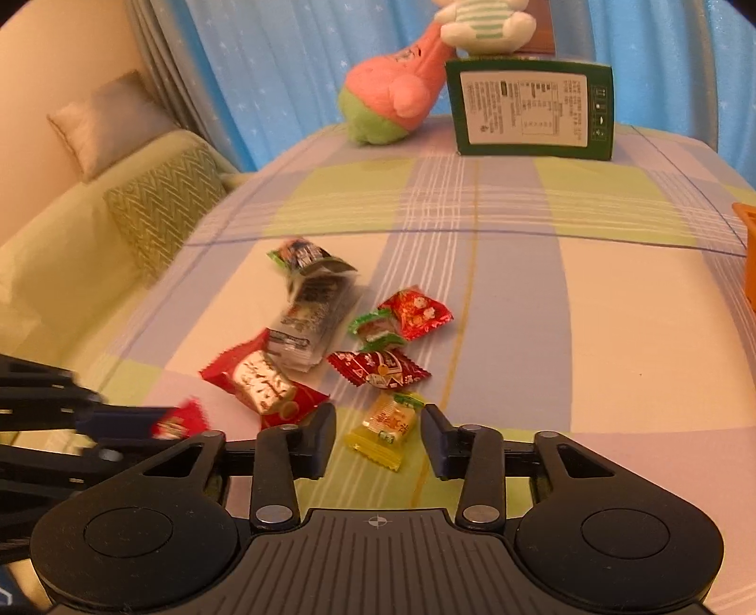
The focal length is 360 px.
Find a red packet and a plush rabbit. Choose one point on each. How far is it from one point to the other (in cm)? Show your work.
Red packet: pixel (418, 314), depth: about 21.5 cm
Plush rabbit: pixel (489, 35), depth: about 29.2 cm
Offset in the image plane: about 34.8 cm
Depth offset = 29.2 - 21.5 = 7.7 cm
Total distance = sqrt(offset in the image plane^2 + depth offset^2) = sqrt(34.8^2 + 7.7^2) = 35.6 cm
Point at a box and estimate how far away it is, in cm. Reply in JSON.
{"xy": [513, 105], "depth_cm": 33.3}
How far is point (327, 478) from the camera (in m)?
0.172
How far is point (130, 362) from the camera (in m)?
0.276
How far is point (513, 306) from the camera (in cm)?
22.3
